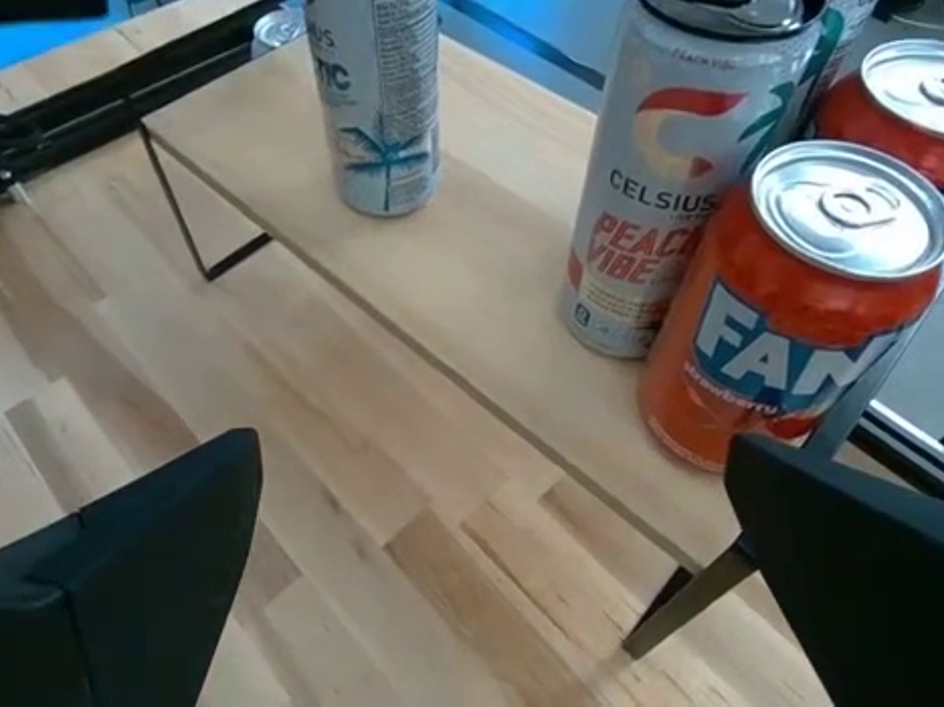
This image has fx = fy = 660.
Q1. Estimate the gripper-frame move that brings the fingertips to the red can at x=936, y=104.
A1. Right: 0.145 meters; up: 0.054 meters; forward: 0.126 meters.

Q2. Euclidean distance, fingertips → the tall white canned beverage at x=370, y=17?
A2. 0.218 meters.

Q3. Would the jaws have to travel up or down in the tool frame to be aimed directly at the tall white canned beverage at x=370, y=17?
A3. Up.

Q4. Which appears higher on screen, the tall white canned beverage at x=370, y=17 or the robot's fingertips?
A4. The tall white canned beverage at x=370, y=17.

